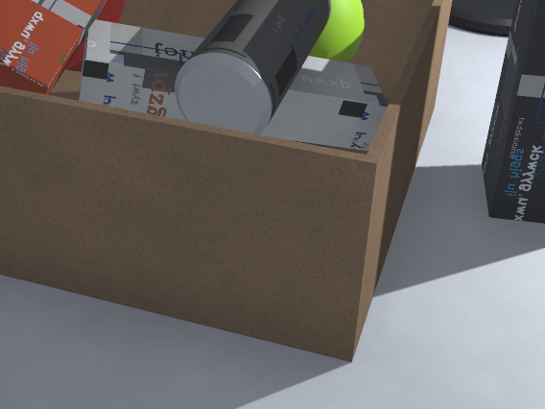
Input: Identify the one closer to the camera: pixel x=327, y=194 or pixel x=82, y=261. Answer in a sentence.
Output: Pixel x=327, y=194 is closer to the camera.
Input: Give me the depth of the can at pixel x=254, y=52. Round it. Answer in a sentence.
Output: Its depth is about 16 in.
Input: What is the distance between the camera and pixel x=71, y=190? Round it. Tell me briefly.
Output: Somewhere near 16 in.
